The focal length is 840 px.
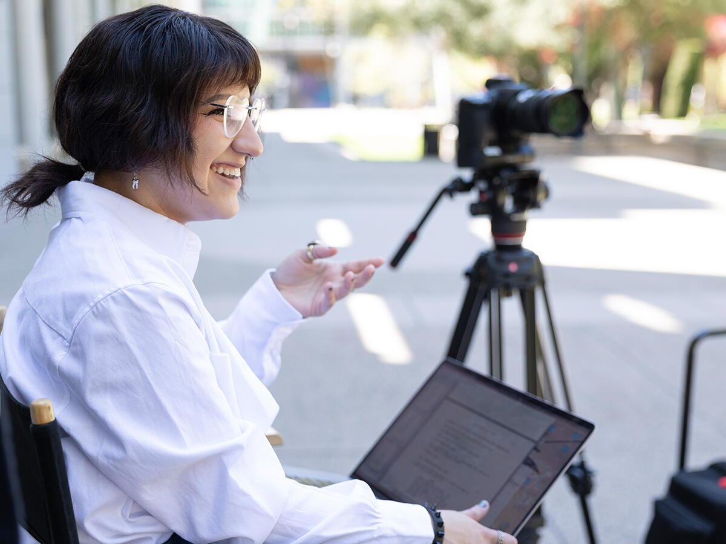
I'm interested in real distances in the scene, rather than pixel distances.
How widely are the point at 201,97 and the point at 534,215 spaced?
880cm

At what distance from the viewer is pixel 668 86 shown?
3547cm

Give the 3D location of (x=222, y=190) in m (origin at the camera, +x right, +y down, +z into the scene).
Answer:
(-0.25, -0.15, 1.51)

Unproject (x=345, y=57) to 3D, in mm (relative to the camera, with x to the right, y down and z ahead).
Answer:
(-1075, -13374, 52438)

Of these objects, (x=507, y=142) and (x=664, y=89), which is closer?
(x=507, y=142)

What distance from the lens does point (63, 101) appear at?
1.44 m

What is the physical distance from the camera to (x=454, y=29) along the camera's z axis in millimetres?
20891

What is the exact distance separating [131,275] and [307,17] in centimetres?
6390

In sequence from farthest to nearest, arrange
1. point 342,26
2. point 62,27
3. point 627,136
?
1. point 342,26
2. point 627,136
3. point 62,27

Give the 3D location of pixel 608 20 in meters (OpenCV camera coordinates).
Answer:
(6.18, -6.33, 21.12)

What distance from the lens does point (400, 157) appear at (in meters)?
18.0

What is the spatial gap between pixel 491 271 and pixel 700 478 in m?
0.79

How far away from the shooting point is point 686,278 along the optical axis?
6852 millimetres

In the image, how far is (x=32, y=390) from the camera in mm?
1280

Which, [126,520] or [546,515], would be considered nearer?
[126,520]

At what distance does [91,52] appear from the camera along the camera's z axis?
1.36 meters

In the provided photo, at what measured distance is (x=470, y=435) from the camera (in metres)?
1.71

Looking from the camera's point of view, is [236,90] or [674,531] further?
[674,531]

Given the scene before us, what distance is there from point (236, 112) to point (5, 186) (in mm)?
467

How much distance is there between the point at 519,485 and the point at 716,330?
1.17 m

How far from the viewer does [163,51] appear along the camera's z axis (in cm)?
133

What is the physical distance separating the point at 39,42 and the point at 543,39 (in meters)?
12.5

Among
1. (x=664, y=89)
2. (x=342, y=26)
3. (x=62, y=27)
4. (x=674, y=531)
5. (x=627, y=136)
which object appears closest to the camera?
(x=674, y=531)
